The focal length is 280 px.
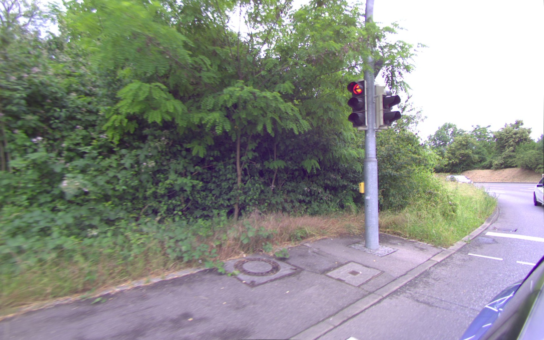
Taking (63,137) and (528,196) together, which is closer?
(63,137)

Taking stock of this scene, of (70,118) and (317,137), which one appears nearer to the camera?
(70,118)

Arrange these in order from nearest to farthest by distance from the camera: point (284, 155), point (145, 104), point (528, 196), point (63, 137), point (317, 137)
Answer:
point (145, 104) → point (63, 137) → point (317, 137) → point (284, 155) → point (528, 196)

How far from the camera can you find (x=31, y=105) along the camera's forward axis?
4468 mm

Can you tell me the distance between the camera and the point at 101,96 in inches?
190

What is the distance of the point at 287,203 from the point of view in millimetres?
6679

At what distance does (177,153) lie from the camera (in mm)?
5509

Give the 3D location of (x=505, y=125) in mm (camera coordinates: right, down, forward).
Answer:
(38862, -6498, 46011)

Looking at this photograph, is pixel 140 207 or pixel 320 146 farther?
pixel 320 146

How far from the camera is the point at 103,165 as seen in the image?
4684 millimetres

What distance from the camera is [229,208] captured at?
655 cm

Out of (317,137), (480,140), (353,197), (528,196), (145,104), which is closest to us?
(145,104)

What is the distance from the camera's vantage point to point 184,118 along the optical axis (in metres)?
4.98

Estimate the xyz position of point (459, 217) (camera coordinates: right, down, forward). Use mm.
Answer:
(5150, 1327, 7595)

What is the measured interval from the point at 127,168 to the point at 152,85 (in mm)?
1582

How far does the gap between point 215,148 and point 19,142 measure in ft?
10.0

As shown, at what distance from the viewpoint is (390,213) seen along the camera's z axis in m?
6.96

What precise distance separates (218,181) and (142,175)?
1.61m

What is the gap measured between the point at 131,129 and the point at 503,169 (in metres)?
53.7

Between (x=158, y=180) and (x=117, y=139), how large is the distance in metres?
1.13

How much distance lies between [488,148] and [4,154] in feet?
209

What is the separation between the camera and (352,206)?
23.9ft

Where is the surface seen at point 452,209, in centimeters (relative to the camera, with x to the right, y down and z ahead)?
(534, 118, 814)
